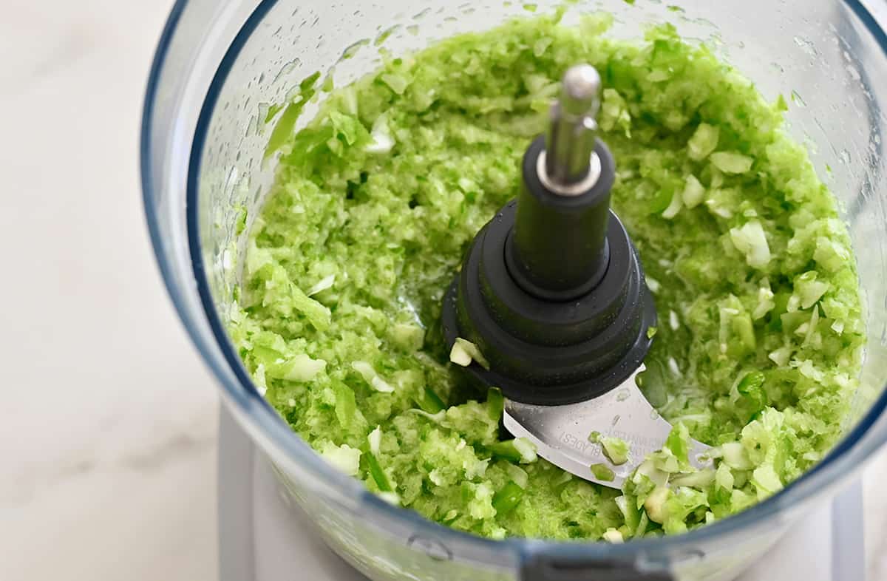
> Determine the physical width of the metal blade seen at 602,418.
Something like 2.1 cm.
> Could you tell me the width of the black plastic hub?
It measures about 4.8 cm.
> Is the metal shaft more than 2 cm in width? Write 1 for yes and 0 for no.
0
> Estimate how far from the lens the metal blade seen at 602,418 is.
39.7 cm or so.
